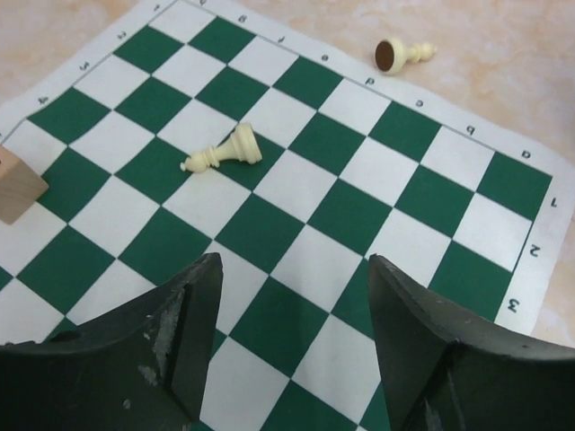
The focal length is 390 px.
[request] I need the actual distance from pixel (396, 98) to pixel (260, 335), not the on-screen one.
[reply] 7.1 inches
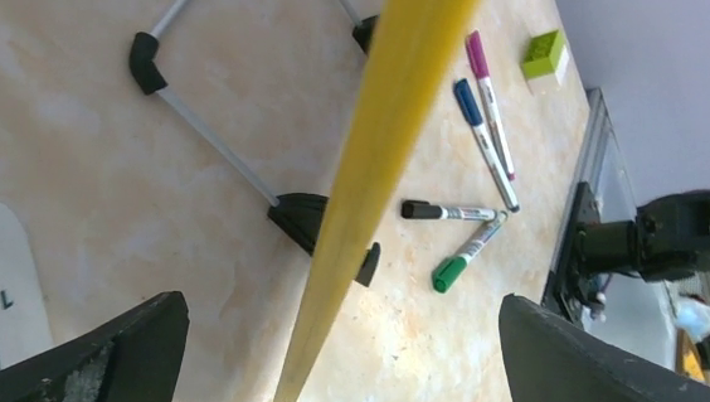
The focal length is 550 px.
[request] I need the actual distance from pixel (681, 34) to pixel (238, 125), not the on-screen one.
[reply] 28.7 inches
